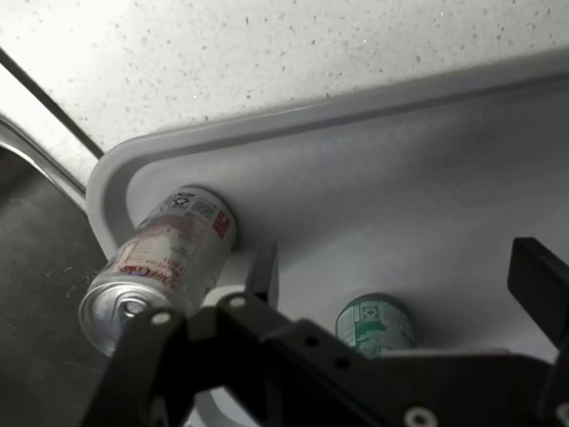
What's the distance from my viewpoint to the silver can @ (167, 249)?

22.7 centimeters

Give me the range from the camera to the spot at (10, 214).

48.8 centimeters

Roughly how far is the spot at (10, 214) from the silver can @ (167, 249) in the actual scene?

35.2 centimeters

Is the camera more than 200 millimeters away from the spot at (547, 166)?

yep

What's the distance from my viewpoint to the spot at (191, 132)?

26.2 centimeters

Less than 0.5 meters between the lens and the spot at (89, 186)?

yep

